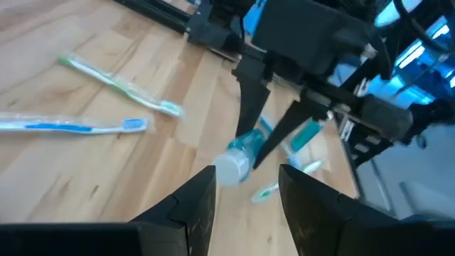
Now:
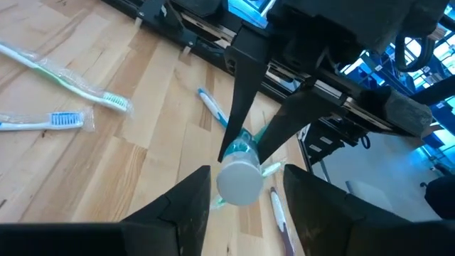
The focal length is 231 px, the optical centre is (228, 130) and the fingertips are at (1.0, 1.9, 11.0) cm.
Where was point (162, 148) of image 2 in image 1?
[209, 147]
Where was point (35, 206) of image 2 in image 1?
[116, 193]
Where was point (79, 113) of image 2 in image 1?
[144, 119]
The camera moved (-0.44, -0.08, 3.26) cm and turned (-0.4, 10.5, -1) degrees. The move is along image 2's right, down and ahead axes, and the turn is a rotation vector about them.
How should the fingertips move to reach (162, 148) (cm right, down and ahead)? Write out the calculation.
Match in image 1: (209, 147)
Lens distortion: small
Without the rotation = (209, 147) rotated by (0.4, -10.5, 1) degrees = (165, 145)
Disparity in x = 165 - 162 = 3 px, too small to triangulate
Depth ~ 30.3 cm
Right of the camera = (x - centre x) * depth / focal length = (162 - 228) * 30.3 / 231 = -8.7 cm
Down from the camera = (y - centre y) * depth / focal length = (148 - 130) * 30.3 / 231 = 2.4 cm
Offset = (right, down, depth) - fingertips = (-8.7, 2.4, 30.3) - (1.0, 1.9, 11.0) = (-9.7, 0.5, 19.3) cm
Between the fingers? no
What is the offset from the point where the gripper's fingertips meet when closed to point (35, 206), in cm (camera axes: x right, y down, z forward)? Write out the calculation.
Match in image 1: (116, 193)
Lens distortion: small, but the point shifts too little to triangulate reliably
Depth ~ 19.0 cm
Right of the camera ~ -16.2 cm
Down from the camera ~ 6.4 cm
Offset = (right, down, depth) - fingertips = (-16.2, 6.4, 19.0) - (1.0, 1.9, 11.0) = (-17.2, 4.5, 8.0) cm
Between the fingers? no
